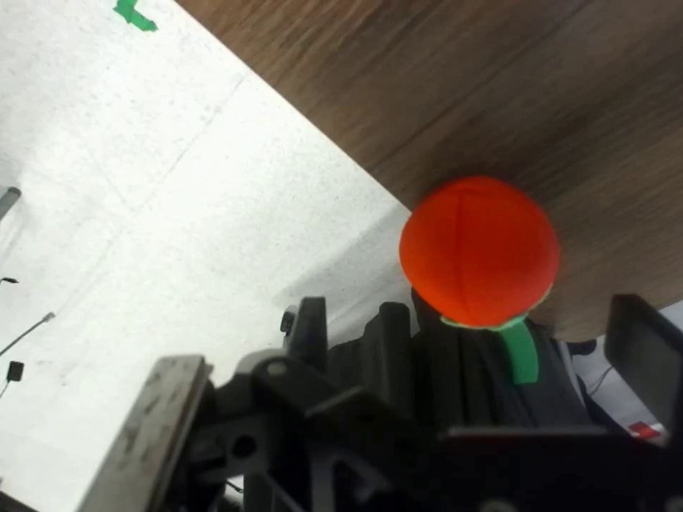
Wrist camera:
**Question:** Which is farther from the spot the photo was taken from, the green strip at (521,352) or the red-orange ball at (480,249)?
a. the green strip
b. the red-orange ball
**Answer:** a. the green strip

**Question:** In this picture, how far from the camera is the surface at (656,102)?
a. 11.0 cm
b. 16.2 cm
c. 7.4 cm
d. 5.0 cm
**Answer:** b. 16.2 cm

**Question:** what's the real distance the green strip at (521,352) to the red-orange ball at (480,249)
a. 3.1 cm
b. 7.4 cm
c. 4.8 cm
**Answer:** b. 7.4 cm

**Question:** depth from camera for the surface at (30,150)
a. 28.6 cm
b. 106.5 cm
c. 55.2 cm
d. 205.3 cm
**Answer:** b. 106.5 cm

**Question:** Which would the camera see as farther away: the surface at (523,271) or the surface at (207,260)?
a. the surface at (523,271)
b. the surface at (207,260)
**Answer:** b. the surface at (207,260)

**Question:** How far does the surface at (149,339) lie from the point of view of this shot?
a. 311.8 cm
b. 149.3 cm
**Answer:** b. 149.3 cm

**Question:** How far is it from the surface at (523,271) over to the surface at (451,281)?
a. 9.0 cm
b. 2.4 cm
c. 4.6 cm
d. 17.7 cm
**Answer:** b. 2.4 cm

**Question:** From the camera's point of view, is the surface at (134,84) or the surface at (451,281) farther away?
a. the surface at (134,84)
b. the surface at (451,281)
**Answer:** a. the surface at (134,84)

